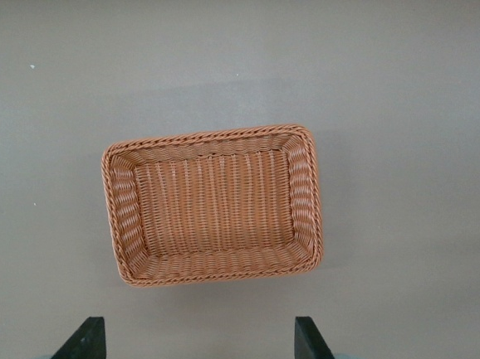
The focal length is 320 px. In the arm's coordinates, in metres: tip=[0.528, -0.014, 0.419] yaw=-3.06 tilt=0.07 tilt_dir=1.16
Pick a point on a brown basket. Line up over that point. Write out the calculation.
Brown basket: at (217, 205)
Where the gripper would land: (223, 201)
Gap right in the picture ~ -0.011 m
Gap up in the picture ~ -0.006 m
Picture right, in the arm's axes = (cos(yaw), sin(yaw)) = (cos(-3.06), sin(-3.06)) = (-0.997, -0.082)
Picture up, in the arm's axes = (-sin(yaw), cos(yaw)) = (0.082, -0.997)
Move = gap right * picture right + gap up * picture up = -0.011 * (-0.997, -0.082) + (-0.006) * (0.082, -0.997) = (0.010, 0.007) m
New position = tip + move = (0.528, -0.014) + (0.010, 0.007) = (0.538, -0.007) m
Length of the move = sqrt(0.010**2 + 0.007**2) = 0.012 m
Lined up already (within 0.02 m)? 0.012 < 0.02, so yes
